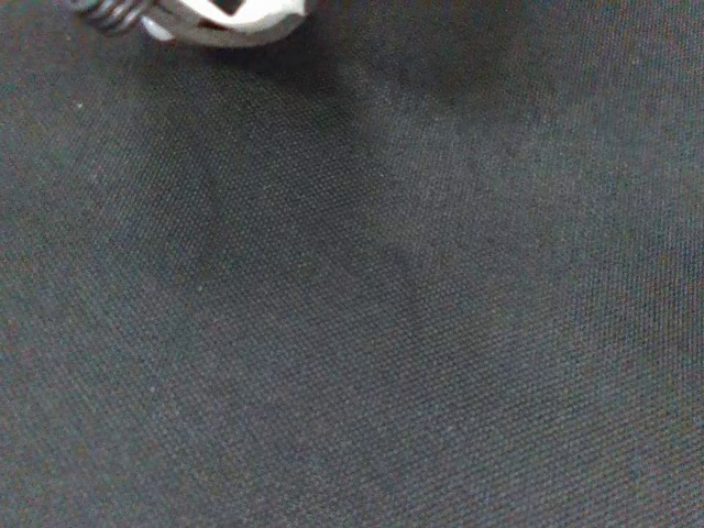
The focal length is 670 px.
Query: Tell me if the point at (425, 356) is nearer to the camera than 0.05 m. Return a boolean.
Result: False
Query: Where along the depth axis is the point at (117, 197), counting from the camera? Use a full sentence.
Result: The point at (117, 197) is at a depth of 0.108 m.
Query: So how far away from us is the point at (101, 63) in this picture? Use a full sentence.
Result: The point at (101, 63) has a depth from the camera of 0.119 m.
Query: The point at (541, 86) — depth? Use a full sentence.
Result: Looking through the camera, the point at (541, 86) is about 0.123 m away.
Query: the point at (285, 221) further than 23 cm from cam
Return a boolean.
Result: False
